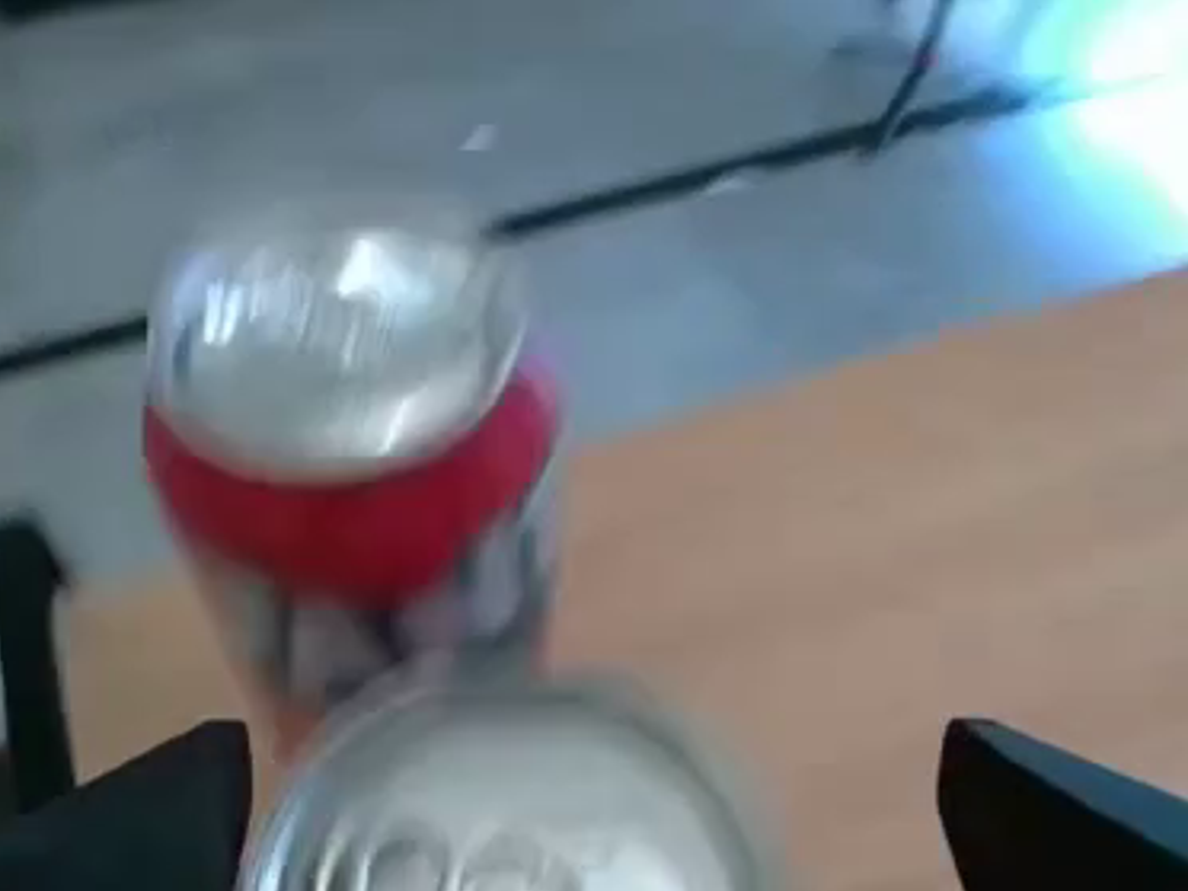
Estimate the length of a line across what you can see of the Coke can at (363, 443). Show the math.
Physical size ≈ 6.0 cm
Endpoints: (160, 501), (551, 391)
Size in pixels = √((551 − 160)² + (501 − 391)²) = 406 px
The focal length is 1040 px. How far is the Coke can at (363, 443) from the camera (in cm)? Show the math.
Distance = focal length × physical size / size in pixels = 1040 × 6.0 / 406 = 15.4 cm
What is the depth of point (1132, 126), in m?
2.02
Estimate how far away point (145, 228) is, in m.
1.80
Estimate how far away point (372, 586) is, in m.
0.15
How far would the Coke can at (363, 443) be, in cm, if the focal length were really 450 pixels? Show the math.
Distance = focal length × physical size / size in pixels = 450 × 6.0 / 406 = 6.7 cm
